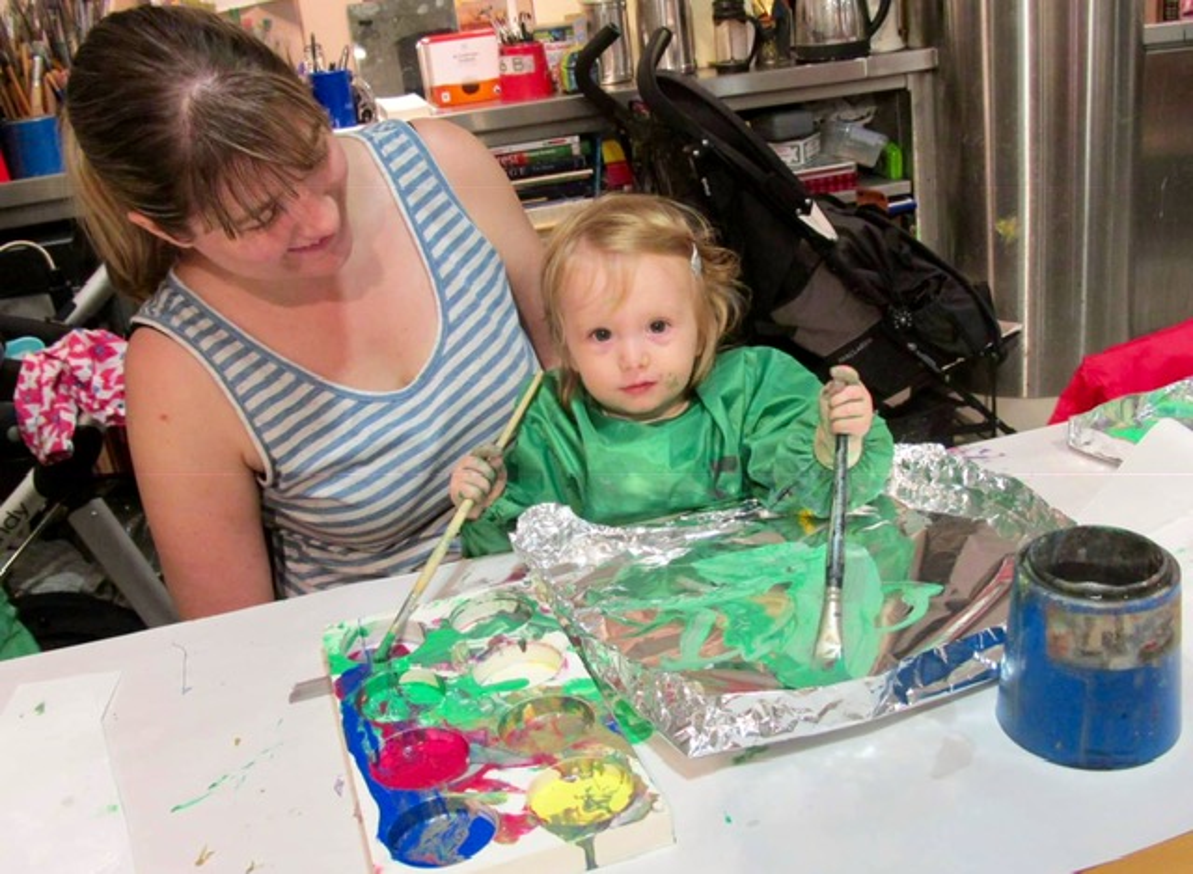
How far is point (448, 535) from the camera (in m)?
0.815
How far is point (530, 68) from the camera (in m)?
1.999
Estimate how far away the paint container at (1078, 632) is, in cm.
57.8
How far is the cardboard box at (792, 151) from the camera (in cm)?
207.4
